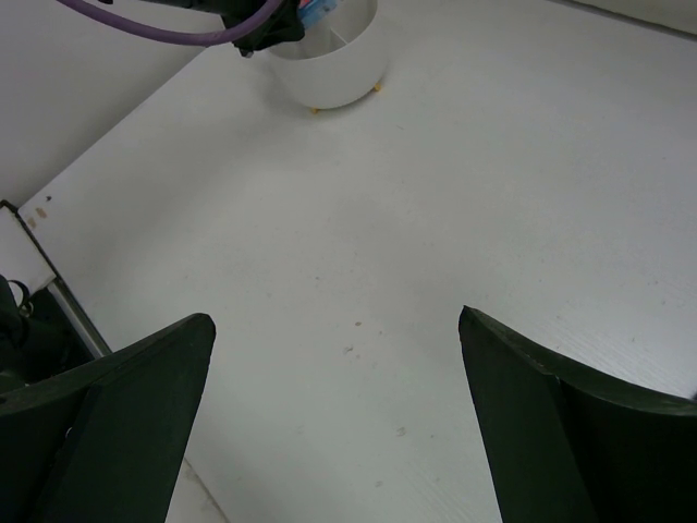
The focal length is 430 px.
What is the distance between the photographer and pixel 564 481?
76mm

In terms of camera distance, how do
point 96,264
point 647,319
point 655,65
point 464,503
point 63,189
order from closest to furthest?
point 464,503 → point 647,319 → point 655,65 → point 96,264 → point 63,189

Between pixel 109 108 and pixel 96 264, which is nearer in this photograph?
pixel 96 264

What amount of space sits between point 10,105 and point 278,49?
1.288ft

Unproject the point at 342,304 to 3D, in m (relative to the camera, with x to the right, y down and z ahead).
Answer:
(-0.008, 0.041, 0.441)

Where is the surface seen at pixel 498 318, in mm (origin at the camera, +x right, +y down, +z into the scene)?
(136, 50, 397)

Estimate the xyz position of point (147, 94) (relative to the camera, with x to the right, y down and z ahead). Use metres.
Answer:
(-0.337, -0.282, 0.708)

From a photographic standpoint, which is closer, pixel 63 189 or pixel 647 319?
pixel 647 319

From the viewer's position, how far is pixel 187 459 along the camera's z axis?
1.340ft

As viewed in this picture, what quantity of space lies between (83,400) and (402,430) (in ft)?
1.089

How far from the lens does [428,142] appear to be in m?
0.507

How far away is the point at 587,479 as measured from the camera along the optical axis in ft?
0.225

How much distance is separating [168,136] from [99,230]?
16.7 centimetres

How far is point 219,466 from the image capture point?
398 mm

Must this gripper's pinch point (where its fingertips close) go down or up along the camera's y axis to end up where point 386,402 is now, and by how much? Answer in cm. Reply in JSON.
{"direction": "down", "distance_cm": 10.5}

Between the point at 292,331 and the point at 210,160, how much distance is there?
28.5 cm

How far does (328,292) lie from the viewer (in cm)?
45.1

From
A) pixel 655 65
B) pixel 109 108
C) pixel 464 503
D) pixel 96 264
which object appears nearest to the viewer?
pixel 464 503

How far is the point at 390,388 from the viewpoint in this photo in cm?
39.2

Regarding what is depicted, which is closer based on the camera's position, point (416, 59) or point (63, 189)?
point (416, 59)

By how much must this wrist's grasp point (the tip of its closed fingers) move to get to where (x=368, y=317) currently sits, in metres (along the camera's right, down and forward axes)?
(0.023, 0.034, 0.279)

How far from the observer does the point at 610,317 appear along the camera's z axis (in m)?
0.373

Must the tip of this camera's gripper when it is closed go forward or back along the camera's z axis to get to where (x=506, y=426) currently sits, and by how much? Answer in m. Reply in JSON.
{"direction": "back", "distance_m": 0.044}

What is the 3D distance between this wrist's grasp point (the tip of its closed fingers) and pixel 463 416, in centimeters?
26.5

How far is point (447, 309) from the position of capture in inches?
16.22

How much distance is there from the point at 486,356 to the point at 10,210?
761mm

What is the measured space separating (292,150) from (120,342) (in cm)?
30.8
